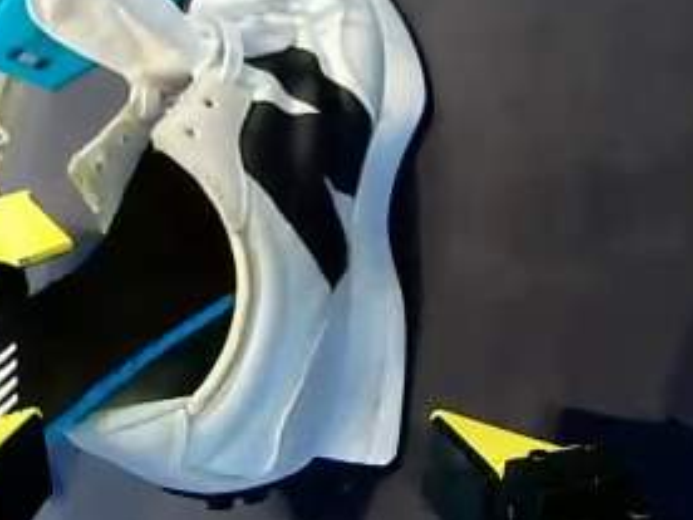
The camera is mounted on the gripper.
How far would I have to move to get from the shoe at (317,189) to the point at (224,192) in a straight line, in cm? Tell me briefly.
About 4.0 cm apart.
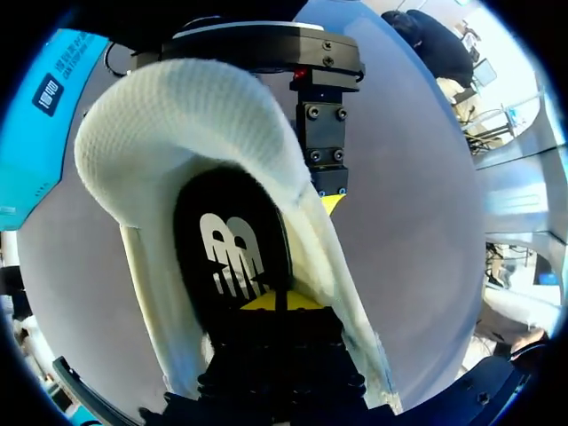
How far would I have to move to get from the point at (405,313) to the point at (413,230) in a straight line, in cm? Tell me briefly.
About 9.4 cm apart.
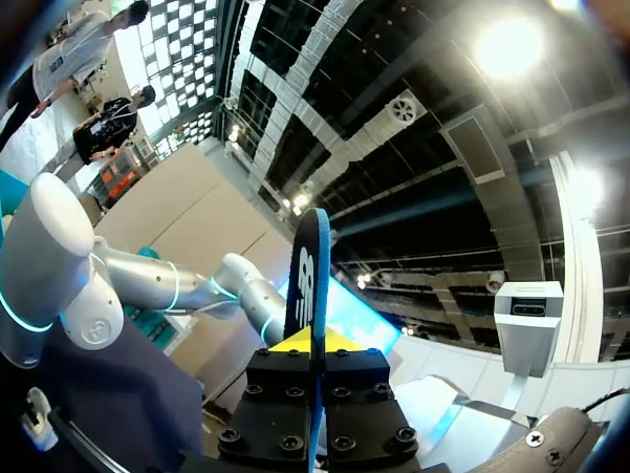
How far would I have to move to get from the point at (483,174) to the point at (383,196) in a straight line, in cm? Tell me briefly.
About 253.9 cm apart.
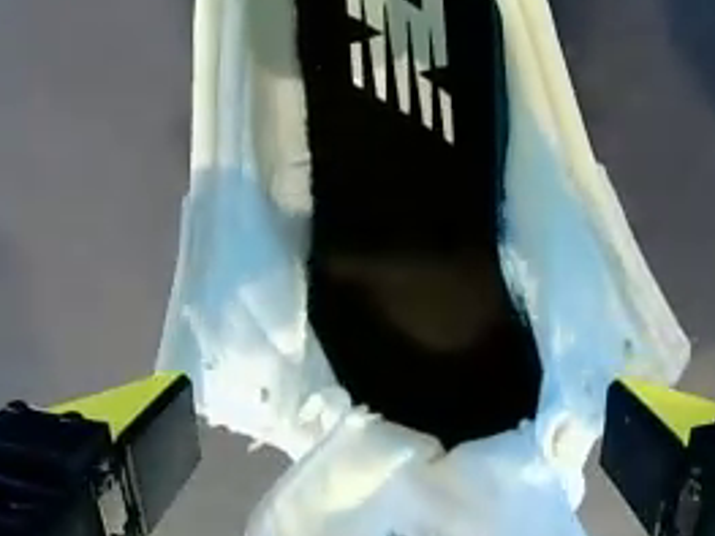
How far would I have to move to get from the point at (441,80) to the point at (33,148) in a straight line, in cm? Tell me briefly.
About 17.9 cm apart.
